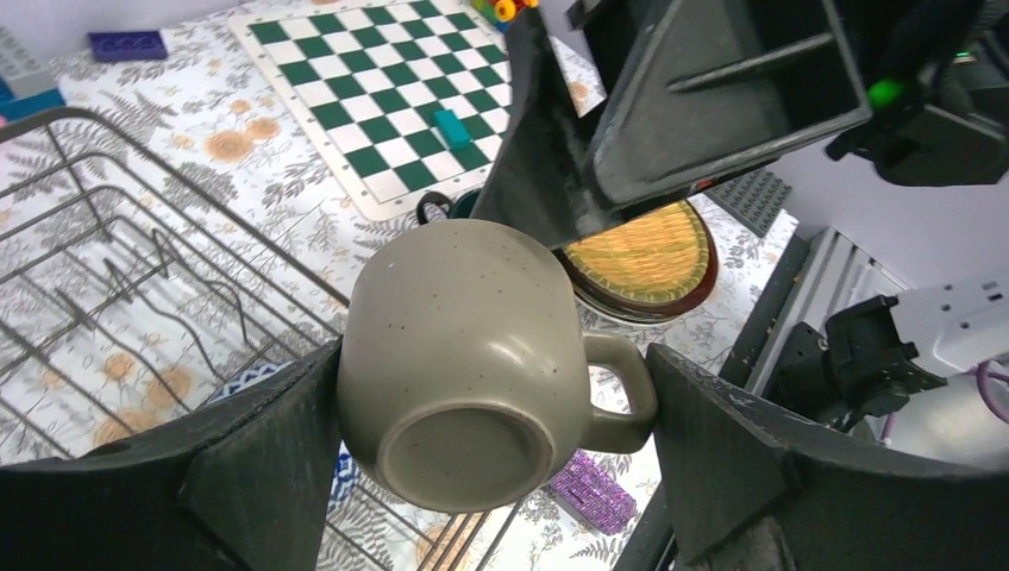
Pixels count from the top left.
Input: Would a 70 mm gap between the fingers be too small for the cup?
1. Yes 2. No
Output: 2. No
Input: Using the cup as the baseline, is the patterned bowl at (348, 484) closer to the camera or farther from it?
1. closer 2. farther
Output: 2. farther
